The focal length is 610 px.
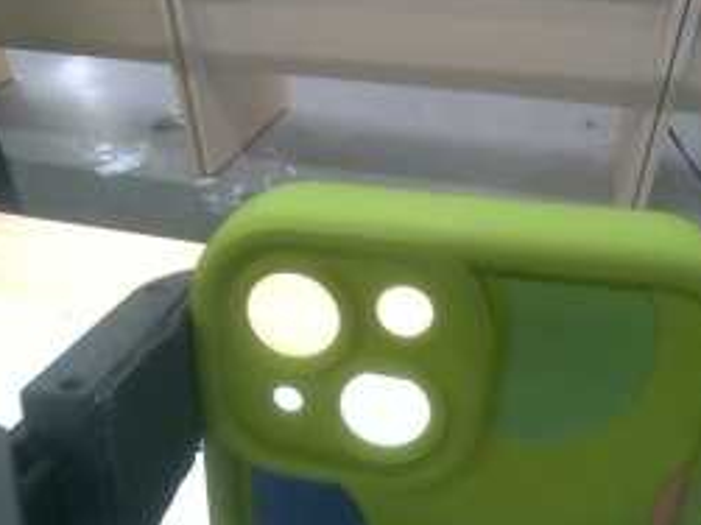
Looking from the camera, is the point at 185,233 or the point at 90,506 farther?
the point at 185,233

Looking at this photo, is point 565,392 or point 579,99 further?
point 579,99

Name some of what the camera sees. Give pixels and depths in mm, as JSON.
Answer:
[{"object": "phone case", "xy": [476, 414], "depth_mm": 85}]

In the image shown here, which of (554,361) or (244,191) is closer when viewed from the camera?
(554,361)

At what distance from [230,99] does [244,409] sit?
5.914 ft

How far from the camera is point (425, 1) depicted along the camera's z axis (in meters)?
1.354

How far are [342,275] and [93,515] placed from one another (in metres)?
0.042

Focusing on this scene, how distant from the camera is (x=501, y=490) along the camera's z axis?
0.296 feet

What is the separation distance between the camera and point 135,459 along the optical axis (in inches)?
3.03

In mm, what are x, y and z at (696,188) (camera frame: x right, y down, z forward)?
(984, -211, 1647)

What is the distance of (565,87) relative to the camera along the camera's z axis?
1.379m

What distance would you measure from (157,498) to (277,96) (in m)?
2.093

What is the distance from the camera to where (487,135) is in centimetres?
198.1

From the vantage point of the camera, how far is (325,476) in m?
0.093

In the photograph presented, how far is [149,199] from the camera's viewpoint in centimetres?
168.5

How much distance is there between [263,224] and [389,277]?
0.061ft

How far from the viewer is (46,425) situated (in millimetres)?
71

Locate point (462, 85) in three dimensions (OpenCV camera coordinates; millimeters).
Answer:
(272, -429, 1448)
